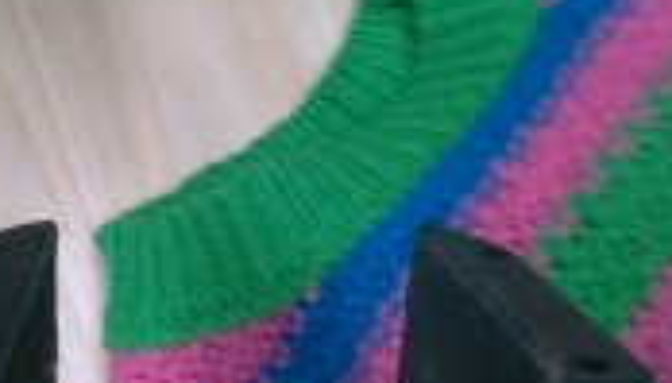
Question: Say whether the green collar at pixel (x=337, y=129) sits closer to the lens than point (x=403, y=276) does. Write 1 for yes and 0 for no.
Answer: 0

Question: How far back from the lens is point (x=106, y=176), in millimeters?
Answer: 173 millimeters

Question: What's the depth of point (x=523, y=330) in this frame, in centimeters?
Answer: 7.9 centimeters

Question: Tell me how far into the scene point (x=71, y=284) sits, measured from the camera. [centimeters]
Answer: 16.4 centimeters

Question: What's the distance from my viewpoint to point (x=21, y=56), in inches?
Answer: 7.3 inches

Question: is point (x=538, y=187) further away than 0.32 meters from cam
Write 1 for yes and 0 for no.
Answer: 0

